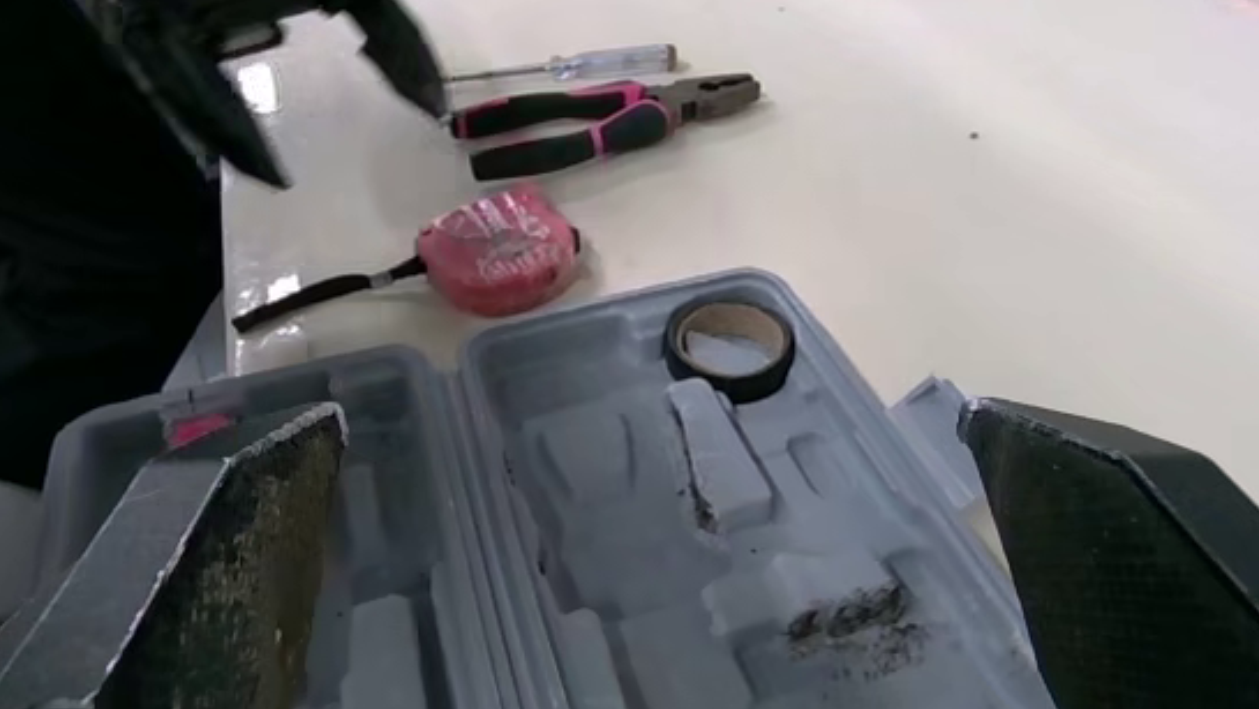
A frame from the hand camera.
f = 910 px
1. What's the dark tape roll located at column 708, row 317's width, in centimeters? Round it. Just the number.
4
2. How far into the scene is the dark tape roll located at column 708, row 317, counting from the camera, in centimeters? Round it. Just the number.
32
